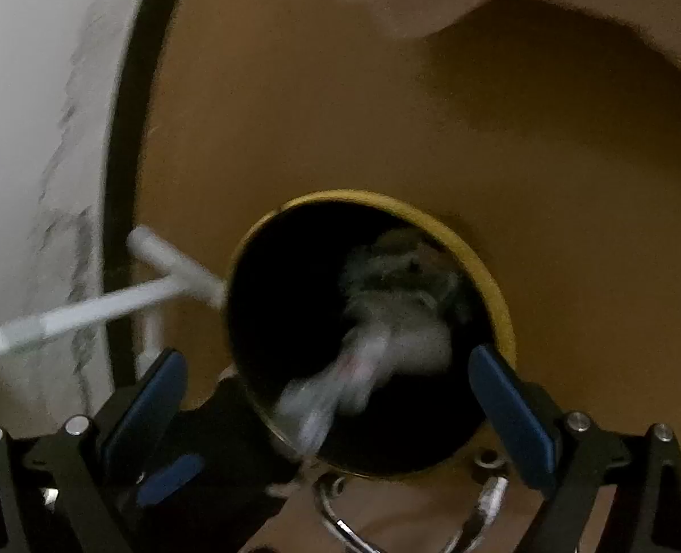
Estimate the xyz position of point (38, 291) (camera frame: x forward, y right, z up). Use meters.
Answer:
(0.602, -0.720, -0.051)

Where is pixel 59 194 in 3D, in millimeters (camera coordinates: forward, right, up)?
(584, -636, 174)

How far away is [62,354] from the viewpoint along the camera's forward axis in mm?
712

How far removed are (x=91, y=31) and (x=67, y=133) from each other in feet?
0.776

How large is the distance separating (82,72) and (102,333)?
2.255 feet

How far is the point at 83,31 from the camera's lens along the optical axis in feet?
1.467

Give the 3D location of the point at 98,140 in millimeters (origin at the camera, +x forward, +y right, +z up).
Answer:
(619, -560, 306)

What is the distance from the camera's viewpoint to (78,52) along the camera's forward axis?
1.531 feet

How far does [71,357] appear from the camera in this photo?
74.1 cm

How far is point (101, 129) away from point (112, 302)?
43.6 centimetres

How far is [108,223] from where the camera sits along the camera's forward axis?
676 mm

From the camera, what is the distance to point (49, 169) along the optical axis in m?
0.538

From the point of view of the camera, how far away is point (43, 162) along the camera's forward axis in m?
0.518

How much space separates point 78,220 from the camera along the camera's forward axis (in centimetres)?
65.4

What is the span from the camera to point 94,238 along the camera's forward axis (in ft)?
2.318
